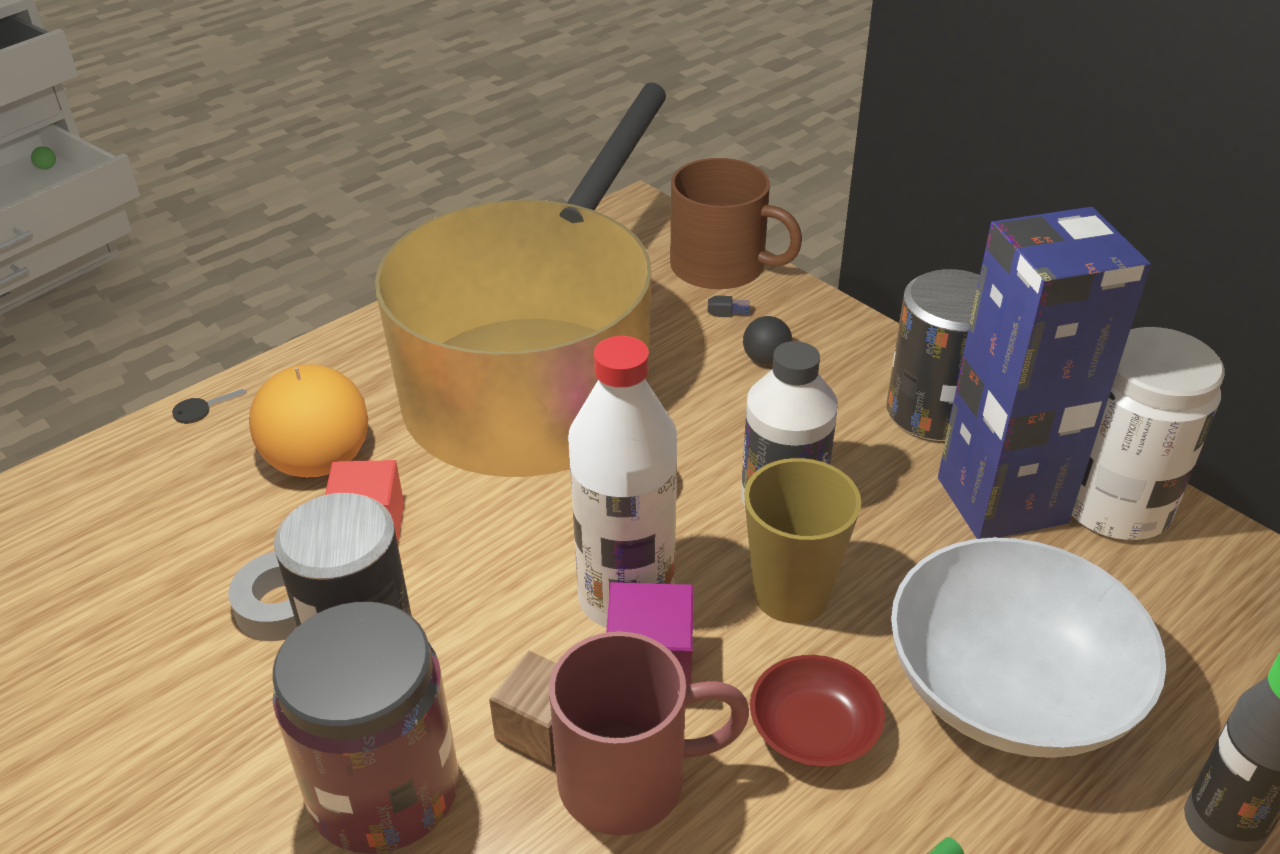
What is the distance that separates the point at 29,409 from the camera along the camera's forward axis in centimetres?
200.0

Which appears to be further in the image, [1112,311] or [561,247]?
[561,247]

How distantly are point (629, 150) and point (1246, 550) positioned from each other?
1.817ft

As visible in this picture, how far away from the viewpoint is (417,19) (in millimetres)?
3186

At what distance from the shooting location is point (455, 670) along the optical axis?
759mm

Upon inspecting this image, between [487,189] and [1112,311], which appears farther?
[487,189]

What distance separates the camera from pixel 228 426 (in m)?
0.936

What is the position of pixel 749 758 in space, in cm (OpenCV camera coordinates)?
(6.4, 19.2, 71.0)

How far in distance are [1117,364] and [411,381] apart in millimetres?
472

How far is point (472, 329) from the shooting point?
1.022 meters

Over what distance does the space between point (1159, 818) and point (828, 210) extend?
1893 mm

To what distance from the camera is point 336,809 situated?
2.082 ft

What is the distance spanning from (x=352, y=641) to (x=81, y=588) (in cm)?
29.1

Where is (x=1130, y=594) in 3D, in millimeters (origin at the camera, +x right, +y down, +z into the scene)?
(297, 101, 740)

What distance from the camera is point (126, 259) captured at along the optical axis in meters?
2.336

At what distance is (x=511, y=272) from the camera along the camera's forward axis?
100.2cm

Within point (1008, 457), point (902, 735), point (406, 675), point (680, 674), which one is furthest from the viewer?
point (1008, 457)
